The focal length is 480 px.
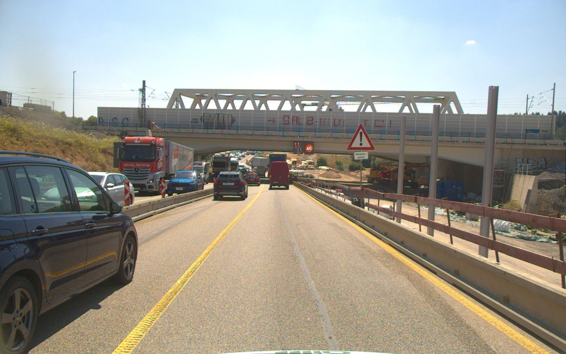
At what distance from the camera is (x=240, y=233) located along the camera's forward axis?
41.0ft

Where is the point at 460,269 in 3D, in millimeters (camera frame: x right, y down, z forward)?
(2417, 1270, 6643)

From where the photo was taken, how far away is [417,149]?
218 feet

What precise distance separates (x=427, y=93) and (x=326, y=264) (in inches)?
2945

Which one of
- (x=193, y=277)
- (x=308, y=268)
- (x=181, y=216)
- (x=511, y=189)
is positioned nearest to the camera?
(x=193, y=277)

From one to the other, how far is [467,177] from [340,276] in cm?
7279

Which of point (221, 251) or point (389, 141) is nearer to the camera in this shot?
point (221, 251)

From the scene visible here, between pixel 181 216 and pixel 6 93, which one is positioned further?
pixel 6 93

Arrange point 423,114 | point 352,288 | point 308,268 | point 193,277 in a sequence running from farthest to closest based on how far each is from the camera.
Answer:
point 423,114
point 308,268
point 193,277
point 352,288

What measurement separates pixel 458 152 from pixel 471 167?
9906 mm

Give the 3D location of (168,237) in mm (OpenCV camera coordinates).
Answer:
(-2873, 1444, 11451)

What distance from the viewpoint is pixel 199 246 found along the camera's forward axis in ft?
32.9

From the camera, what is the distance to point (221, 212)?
62.8 feet

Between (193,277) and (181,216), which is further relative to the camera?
(181,216)

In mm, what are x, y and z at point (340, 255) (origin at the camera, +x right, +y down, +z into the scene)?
(1012, 1491, 9140)

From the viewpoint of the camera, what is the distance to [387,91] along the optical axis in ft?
261

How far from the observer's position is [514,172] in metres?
63.7

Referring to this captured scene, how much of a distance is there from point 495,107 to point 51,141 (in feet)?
128

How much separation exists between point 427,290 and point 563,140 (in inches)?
2672

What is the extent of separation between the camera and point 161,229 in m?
12.9

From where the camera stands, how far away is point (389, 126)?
78.6m

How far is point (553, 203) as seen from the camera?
173 ft

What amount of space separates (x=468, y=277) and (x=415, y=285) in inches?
28.6
